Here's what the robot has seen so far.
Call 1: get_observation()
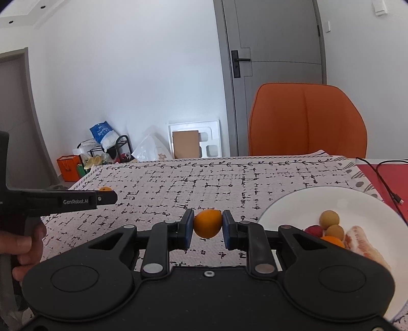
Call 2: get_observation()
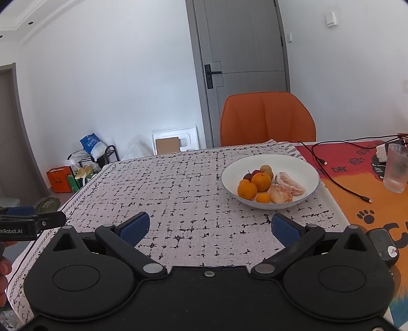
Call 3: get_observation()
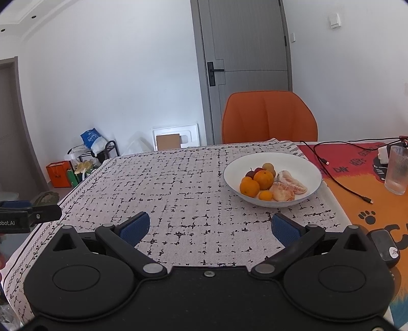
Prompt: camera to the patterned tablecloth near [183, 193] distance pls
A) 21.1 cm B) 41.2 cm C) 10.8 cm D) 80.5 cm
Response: B) 41.2 cm

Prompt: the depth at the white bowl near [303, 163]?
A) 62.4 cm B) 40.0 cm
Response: B) 40.0 cm

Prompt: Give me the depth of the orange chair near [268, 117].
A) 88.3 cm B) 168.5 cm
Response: A) 88.3 cm

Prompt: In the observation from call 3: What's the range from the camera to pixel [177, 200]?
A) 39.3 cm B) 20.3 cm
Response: A) 39.3 cm

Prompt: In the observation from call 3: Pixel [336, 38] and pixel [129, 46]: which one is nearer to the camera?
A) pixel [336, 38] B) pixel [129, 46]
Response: A) pixel [336, 38]

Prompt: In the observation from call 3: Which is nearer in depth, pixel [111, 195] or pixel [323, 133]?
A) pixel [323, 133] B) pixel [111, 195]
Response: B) pixel [111, 195]

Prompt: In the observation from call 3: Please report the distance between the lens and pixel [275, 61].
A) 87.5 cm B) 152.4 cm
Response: B) 152.4 cm

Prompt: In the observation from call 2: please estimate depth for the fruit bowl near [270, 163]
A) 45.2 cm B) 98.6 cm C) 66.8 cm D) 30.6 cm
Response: A) 45.2 cm

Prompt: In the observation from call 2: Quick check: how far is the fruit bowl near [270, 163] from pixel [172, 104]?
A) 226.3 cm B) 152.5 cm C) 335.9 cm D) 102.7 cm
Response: B) 152.5 cm

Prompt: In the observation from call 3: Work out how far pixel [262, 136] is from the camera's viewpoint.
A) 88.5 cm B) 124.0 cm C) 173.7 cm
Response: A) 88.5 cm

